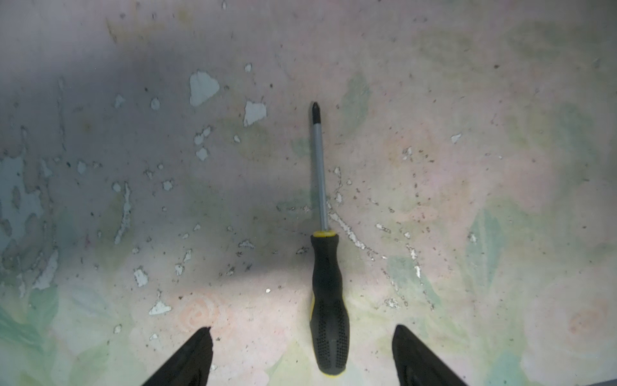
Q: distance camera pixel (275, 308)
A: around 14.7 cm
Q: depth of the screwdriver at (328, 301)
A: around 12.7 cm
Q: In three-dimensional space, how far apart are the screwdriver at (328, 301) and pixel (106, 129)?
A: around 16.6 cm
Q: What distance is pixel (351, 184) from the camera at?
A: around 13.5 cm
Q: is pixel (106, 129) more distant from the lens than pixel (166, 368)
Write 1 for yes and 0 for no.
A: 1
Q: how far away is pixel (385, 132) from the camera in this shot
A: around 13.1 cm
